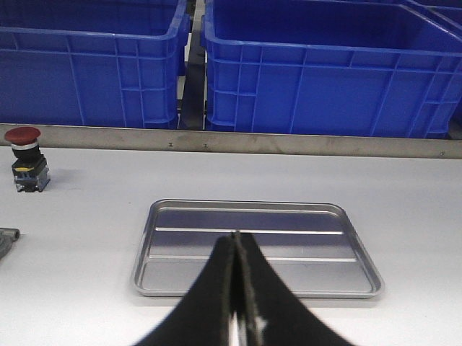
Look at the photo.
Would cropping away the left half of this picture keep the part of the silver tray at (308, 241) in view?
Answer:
Yes.
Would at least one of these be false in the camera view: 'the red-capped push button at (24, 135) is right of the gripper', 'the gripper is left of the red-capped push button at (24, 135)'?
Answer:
Yes.
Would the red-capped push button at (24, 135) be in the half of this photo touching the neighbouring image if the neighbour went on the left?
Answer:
Yes.
